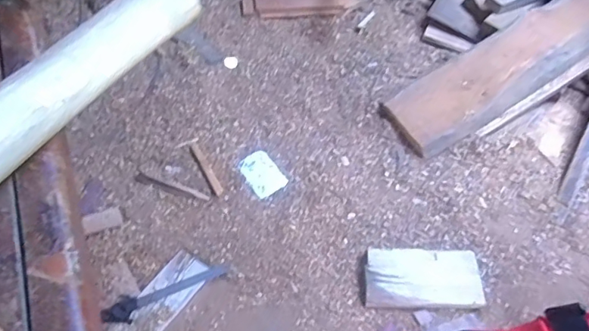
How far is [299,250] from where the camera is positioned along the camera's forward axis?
118.9cm

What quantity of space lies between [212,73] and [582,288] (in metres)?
1.113

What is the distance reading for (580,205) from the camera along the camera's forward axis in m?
1.371

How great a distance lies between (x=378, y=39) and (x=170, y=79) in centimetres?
67.3

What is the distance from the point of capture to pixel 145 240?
3.786 feet

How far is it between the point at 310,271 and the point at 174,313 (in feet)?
1.050

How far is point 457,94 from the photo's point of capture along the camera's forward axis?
1381mm

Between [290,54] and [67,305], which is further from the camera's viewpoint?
[290,54]

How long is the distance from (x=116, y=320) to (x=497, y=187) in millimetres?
1002

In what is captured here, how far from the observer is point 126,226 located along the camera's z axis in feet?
3.848

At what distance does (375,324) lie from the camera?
1119 mm

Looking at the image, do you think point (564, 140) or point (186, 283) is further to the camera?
point (564, 140)

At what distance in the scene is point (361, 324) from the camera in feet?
3.661

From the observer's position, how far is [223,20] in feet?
5.381

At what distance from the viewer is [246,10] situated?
166.7 centimetres

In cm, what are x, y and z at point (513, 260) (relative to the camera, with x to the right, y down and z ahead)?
(52.6, 22.9, 124.4)

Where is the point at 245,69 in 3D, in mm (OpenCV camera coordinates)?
(-150, -290, 1512)

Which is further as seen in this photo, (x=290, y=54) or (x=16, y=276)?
(x=290, y=54)

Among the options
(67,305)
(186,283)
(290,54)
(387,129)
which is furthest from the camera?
(290,54)

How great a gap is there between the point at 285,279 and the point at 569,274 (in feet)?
2.272

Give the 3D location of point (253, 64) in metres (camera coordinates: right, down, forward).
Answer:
(-0.128, -0.306, 1.527)

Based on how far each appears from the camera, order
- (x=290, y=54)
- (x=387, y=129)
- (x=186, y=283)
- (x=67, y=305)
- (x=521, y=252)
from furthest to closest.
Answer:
1. (x=290, y=54)
2. (x=387, y=129)
3. (x=521, y=252)
4. (x=186, y=283)
5. (x=67, y=305)

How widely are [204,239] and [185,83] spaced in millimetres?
494
